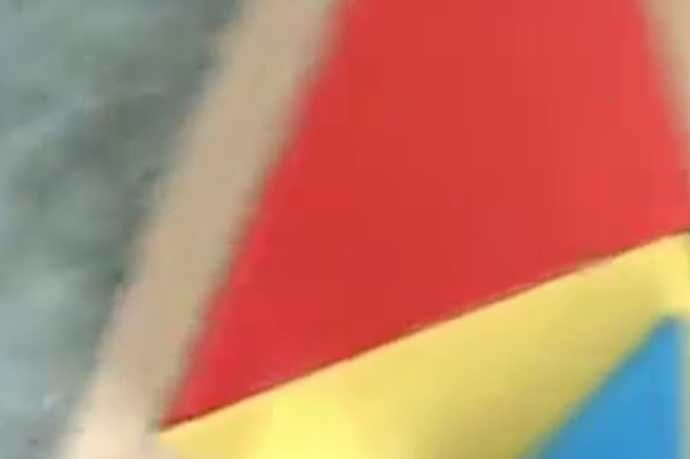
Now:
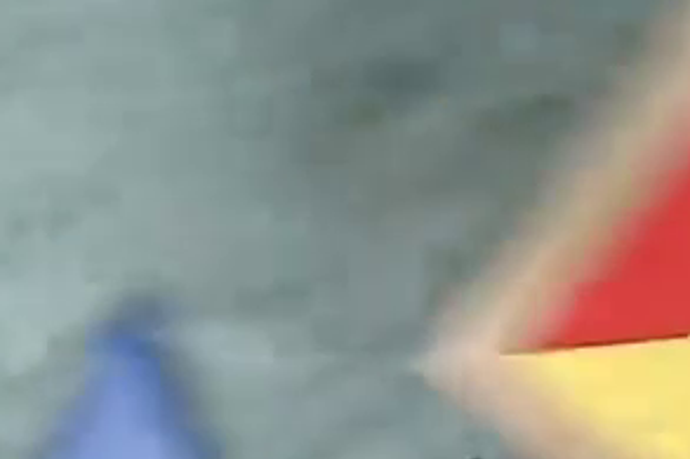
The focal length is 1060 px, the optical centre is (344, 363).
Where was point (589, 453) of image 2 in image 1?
out of view
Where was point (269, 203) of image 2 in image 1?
out of view
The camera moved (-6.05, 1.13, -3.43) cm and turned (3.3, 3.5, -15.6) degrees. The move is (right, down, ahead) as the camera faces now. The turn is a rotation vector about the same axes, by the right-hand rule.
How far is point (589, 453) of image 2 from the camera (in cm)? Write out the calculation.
Match in image 1: out of view, so can't triangulate
Estimated depth ~ 16.9 cm
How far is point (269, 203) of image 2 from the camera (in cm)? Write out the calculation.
Match in image 1: out of view, so can't triangulate
Estimated depth ~ 17.3 cm
